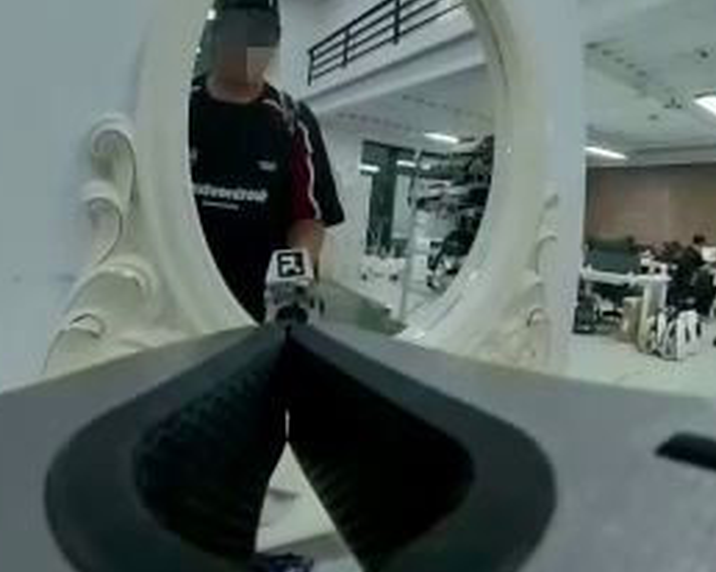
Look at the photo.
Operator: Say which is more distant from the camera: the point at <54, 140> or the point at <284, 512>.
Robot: point at <284, 512>
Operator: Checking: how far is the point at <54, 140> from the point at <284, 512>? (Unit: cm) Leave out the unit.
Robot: 40.1
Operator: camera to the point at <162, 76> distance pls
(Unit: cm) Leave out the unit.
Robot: 31.6
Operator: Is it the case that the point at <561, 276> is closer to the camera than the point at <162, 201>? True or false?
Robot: false
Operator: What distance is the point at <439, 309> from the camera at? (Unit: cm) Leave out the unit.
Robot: 59.6
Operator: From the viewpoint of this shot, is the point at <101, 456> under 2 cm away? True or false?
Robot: false
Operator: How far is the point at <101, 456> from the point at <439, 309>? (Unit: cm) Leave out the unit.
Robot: 55.5
